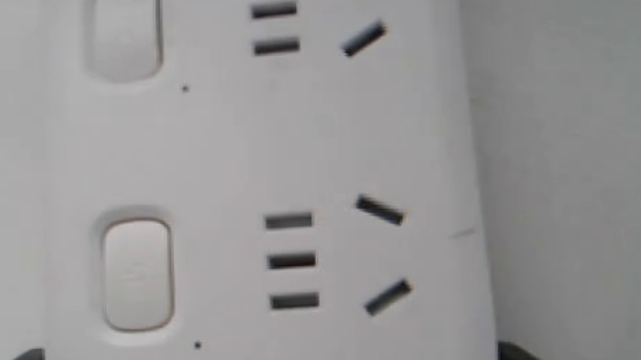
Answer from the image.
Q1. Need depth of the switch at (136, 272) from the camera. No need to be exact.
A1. 10 cm.

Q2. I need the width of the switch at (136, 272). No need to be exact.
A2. 1 cm.

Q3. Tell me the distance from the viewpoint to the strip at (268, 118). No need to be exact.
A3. 11 cm.

